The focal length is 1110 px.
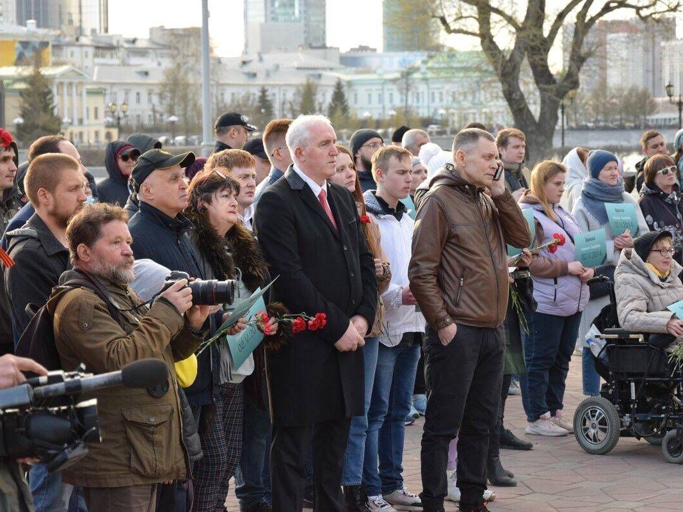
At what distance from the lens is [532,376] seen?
7.31 metres

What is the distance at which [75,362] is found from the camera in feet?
12.0

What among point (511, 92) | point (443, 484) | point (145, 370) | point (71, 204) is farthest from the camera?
point (511, 92)

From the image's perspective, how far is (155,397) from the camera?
366 centimetres

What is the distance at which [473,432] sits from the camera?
543 cm

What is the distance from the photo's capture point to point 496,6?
34851 mm

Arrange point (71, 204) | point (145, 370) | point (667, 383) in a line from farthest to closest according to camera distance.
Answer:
point (667, 383)
point (71, 204)
point (145, 370)

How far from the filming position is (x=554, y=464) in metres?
6.60

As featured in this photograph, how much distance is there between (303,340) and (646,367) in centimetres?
278

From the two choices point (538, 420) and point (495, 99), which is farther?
point (495, 99)

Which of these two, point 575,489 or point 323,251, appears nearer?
point 323,251

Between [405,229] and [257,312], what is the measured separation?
1.69 metres

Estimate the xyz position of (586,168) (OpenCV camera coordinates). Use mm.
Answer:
(2055, -738, 9276)

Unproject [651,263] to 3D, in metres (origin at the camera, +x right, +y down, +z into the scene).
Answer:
(1.96, 0.05, 6.99)

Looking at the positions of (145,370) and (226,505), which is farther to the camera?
(226,505)

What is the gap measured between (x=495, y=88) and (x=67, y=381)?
3719 centimetres

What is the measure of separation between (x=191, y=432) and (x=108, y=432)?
0.44 m

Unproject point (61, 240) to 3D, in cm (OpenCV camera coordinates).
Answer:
(-111, -6, 440)

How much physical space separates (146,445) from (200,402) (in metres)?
0.90

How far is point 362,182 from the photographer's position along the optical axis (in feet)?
24.6

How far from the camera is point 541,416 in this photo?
742 cm

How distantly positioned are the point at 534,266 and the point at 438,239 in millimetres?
2066

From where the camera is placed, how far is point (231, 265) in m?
4.67
